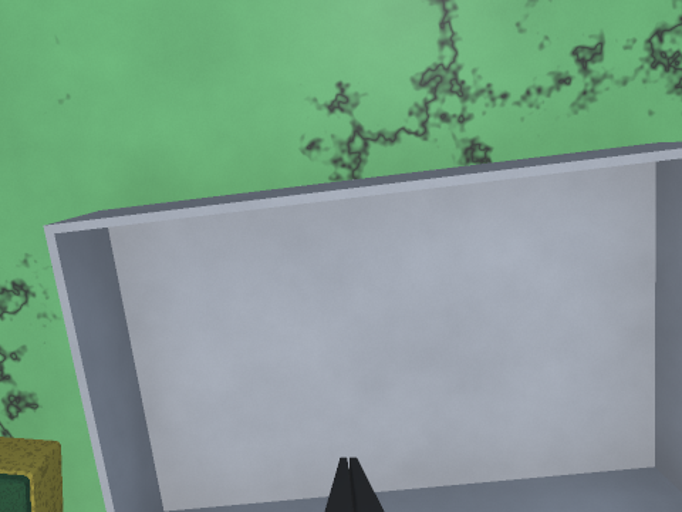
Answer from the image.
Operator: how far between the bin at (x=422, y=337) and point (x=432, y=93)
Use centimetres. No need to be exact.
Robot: 12
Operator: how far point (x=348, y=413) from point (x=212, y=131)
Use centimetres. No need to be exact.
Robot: 16
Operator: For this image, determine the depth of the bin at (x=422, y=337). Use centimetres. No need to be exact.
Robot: 27
